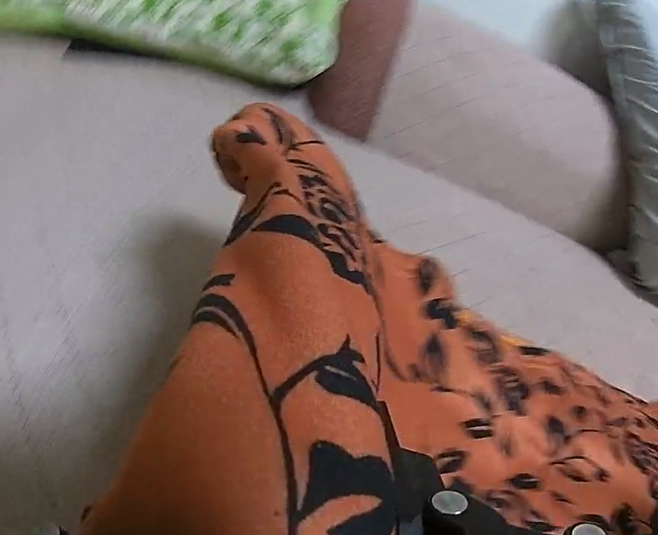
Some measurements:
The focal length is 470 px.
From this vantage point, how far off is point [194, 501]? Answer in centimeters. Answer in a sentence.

In this image, the depth of point [194, 501] is roughly 5.8 centimeters.

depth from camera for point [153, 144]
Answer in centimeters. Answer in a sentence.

The distance from the camera to point [153, 144] is 40.7 centimeters.

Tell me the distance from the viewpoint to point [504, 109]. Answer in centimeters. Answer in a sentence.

In camera coordinates, point [504, 109] has a depth of 61.3 centimeters.

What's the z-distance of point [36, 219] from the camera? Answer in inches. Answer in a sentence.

From the viewpoint of this photo, point [36, 219] is 10.9 inches away.

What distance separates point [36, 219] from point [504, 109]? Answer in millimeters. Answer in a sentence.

Point [36, 219] and point [504, 109] are 597 millimeters apart.

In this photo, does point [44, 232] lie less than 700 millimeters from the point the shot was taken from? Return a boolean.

True

